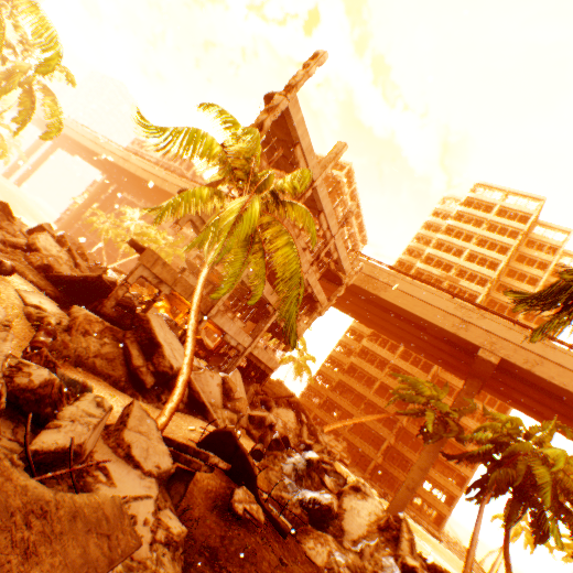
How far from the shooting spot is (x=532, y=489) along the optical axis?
22582 mm

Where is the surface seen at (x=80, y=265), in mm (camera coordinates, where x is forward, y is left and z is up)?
(18065, 10712, 1107)

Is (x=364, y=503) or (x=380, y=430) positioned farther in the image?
(x=380, y=430)

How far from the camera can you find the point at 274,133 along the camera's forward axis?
721 inches

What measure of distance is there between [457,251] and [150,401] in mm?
55538

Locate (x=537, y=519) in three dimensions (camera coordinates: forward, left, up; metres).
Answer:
(20.94, -14.90, -13.90)

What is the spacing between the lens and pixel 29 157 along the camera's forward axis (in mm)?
76254

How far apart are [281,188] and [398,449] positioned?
159 feet

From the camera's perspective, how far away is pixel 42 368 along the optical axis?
4766mm

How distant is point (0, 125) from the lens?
34.4 metres

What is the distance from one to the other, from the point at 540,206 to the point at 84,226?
7845 cm

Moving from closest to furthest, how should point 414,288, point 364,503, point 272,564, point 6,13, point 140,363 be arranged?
point 272,564 → point 140,363 → point 364,503 → point 6,13 → point 414,288

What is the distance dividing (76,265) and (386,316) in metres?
31.0

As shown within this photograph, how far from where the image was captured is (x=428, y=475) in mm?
49981

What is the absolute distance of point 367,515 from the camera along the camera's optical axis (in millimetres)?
13072

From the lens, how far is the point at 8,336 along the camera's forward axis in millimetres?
4833

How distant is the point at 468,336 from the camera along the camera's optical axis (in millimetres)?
31286

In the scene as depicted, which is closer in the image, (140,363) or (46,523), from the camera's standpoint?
(46,523)

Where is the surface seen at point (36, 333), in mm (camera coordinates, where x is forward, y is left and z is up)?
(9902, 7215, -1355)

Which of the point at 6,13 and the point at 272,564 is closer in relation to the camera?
the point at 272,564

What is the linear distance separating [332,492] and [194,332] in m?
9.25

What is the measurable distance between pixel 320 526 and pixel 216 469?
473 centimetres

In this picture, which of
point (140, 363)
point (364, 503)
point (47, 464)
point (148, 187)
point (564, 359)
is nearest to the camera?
point (47, 464)
